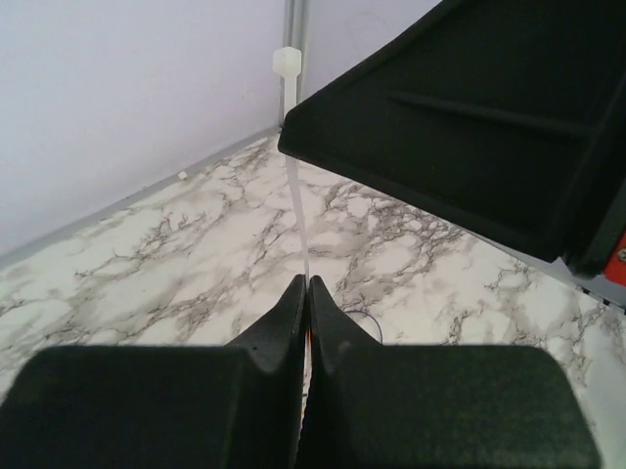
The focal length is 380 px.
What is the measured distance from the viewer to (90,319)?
0.451 metres

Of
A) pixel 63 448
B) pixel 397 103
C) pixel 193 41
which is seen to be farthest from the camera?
pixel 193 41

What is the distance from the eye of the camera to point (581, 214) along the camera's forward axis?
7.1cm

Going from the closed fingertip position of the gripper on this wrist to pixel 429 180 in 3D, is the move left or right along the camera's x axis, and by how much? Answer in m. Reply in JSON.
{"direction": "right", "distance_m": 0.035}

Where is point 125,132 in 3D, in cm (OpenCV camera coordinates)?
(-28.7, -15.9, 58.3)

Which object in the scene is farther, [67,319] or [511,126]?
[67,319]

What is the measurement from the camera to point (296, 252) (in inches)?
22.26

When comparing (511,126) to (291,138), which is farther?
(291,138)

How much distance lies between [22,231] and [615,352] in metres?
0.817

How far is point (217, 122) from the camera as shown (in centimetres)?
72.2

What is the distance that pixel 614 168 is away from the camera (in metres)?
0.067

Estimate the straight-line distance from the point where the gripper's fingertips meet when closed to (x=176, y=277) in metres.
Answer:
0.402

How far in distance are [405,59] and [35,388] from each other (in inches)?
3.80

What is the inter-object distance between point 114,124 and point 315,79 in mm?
397

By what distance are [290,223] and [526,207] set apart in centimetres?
53.8

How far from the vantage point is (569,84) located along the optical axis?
7.7 cm

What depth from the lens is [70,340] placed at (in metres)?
0.431

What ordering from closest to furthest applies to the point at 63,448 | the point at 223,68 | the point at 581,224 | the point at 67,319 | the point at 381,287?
1. the point at 63,448
2. the point at 581,224
3. the point at 67,319
4. the point at 381,287
5. the point at 223,68

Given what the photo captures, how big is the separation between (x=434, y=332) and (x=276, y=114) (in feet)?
1.903

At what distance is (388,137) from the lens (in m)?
0.099

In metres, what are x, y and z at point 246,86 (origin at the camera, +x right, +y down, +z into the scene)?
(-0.127, -0.288, 0.736)

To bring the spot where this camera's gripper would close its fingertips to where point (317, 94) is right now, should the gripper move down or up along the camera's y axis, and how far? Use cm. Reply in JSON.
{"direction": "up", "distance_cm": 5.8}

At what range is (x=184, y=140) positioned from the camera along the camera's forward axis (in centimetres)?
68.1

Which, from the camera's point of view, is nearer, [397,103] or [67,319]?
[397,103]

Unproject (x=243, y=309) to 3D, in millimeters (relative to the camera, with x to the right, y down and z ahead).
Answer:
(-88, 93, 486)

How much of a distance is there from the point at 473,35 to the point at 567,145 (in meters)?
0.033

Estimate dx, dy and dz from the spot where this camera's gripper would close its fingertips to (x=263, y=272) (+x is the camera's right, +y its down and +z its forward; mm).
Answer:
(-62, 32, 382)
